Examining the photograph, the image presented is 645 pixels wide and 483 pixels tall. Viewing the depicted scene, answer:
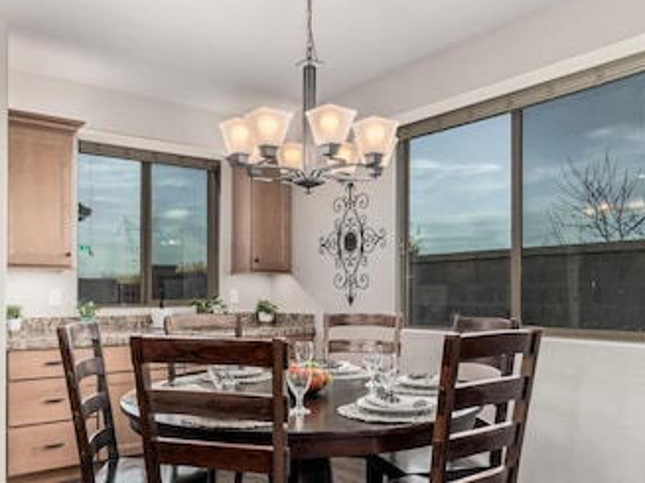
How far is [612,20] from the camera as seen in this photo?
127 inches

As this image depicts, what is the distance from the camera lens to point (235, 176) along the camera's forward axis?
5242 mm

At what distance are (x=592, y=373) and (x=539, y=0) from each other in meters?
2.05

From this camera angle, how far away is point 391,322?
3276 mm

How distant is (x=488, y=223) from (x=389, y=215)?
80 cm

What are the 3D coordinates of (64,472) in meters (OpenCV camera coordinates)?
(-1.65, 1.48, 3.62)

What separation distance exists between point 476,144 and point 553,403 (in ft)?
5.59

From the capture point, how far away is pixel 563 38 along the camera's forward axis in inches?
136

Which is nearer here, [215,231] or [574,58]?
[574,58]

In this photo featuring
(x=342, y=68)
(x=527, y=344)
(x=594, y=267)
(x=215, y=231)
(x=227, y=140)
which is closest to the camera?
(x=527, y=344)

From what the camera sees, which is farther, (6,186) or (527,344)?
(6,186)

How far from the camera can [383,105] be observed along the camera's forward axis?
4.61 m

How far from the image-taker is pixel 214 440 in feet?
5.81

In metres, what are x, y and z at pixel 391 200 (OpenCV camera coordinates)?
(0.50, -0.29, 4.44)

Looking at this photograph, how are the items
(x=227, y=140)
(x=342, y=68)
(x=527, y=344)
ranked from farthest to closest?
(x=342, y=68) → (x=227, y=140) → (x=527, y=344)

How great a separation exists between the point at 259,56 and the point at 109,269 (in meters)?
2.02

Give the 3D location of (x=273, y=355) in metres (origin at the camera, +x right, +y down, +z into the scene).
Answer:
(-0.12, 0.29, 1.45)

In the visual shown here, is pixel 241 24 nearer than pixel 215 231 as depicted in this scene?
Yes

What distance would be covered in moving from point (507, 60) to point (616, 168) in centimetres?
96

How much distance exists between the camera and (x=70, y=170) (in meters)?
4.07

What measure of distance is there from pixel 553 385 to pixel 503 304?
602 millimetres

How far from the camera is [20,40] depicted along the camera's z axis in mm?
3778

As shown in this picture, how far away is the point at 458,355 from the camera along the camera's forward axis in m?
1.60
